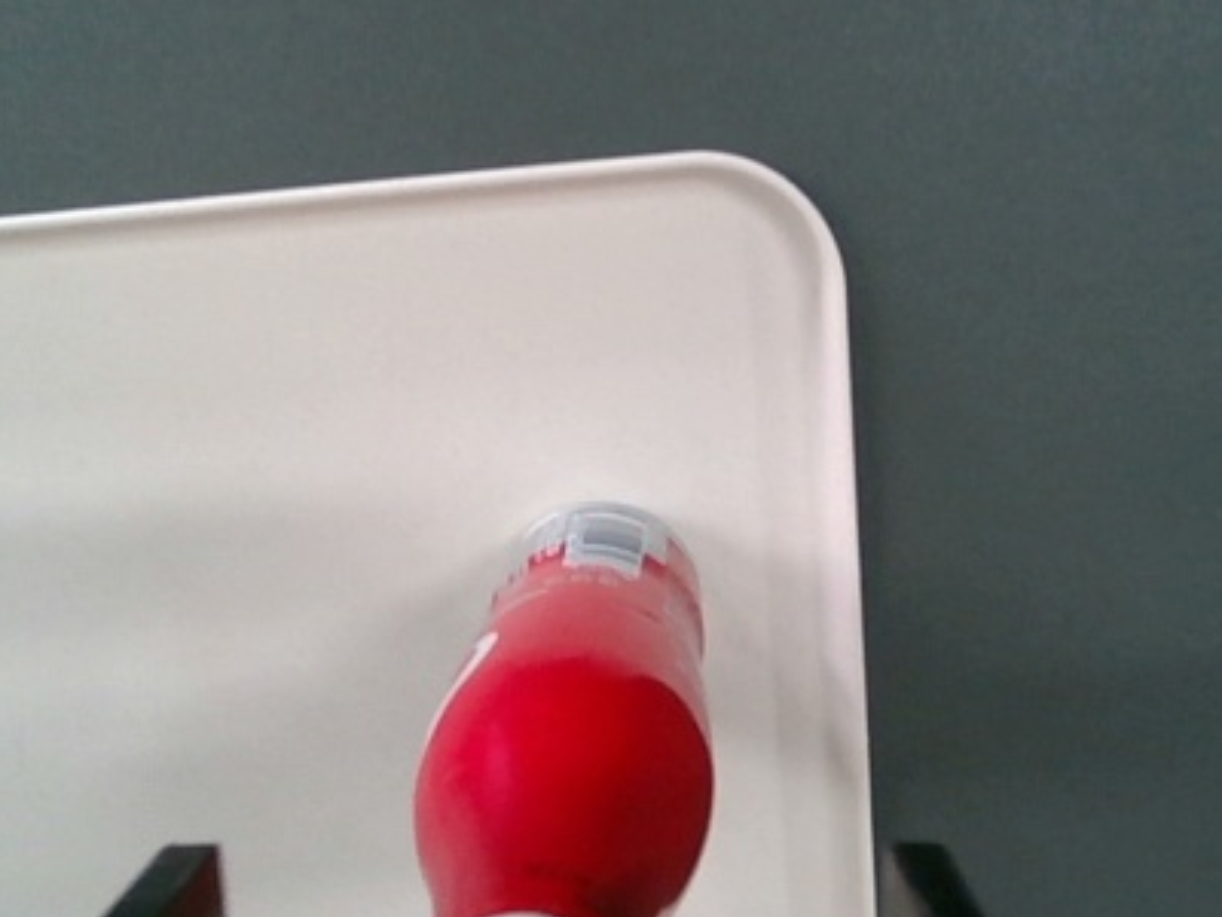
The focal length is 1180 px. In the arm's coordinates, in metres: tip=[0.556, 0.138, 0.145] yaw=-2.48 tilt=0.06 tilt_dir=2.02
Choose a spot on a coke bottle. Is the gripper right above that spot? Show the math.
Coke bottle: at (566, 787)
Going straight down, the gripper lands at: (542, 870)
Error right in the picture ≈ 0.003 m
Error up in the picture ≈ 0.007 m
Picture right, in the arm's axes = (cos(yaw), sin(yaw)) = (cos(-2.48), sin(-2.48)) = (-0.789, -0.614)
Picture up, in the arm's axes = (-sin(yaw), cos(yaw)) = (0.614, -0.789)
Move = error right * picture right + error up * picture up = 0.003 * (-0.789, -0.614) + 0.007 * (0.614, -0.789) = (0.002, -0.007) m
New position = tip + move = (0.556, 0.138) + (0.002, -0.007) = (0.558, 0.131) m
Length of the move = sqrt(0.002^2 + (-0.007)^2) = 0.007 m
Lined up (within 0.02 m)? 0.007 < 0.02, so yes
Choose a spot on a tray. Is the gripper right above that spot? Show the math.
Tray: at (87, 499)
Going straight down, the gripper lands at: (542, 870)
Error right in the picture ≈ -0.130 m
Error up in the picture ≈ 0.019 m
Picture right, in the arm's axes = (cos(yaw), sin(yaw)) = (cos(-2.48), sin(-2.48)) = (-0.789, -0.614)
Picture up, in the arm's axes = (-sin(yaw), cos(yaw)) = (0.614, -0.789)
Move = error right * picture right + error up * picture up = -0.130 * (-0.789, -0.614) + 0.019 * (0.614, -0.789) = (0.114, 0.065) m
New position = tip + move = (0.556, 0.138) + (0.114, 0.065) = (0.670, 0.203) m
Length of the move = sqrt(0.114^2 + 0.065^2) = 0.131 m
Lined up (within 0.02 m)? 0.131 >= 0.02, so no
